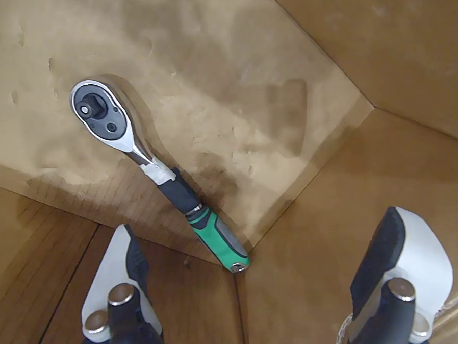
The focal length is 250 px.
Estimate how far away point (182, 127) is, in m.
0.188
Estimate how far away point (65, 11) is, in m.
0.134
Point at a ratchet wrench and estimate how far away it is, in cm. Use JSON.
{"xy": [104, 109], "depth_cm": 15.1}
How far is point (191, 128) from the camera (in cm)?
19.0
